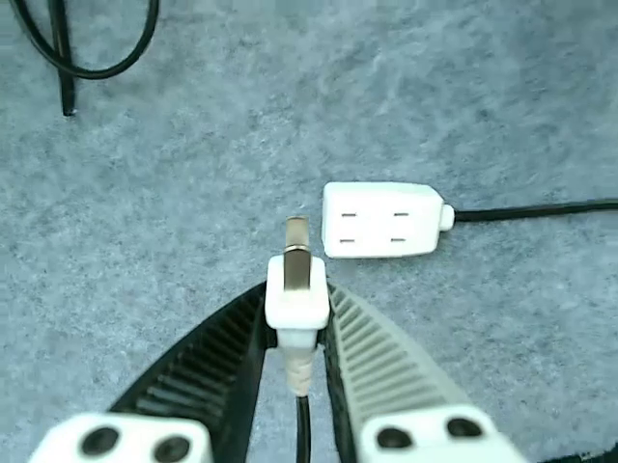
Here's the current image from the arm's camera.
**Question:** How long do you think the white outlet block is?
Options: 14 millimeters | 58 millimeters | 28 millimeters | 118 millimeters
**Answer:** 58 millimeters

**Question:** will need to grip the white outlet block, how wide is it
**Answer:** 32 millimeters

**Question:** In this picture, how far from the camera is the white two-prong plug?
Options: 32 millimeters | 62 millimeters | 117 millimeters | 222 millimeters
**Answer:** 117 millimeters

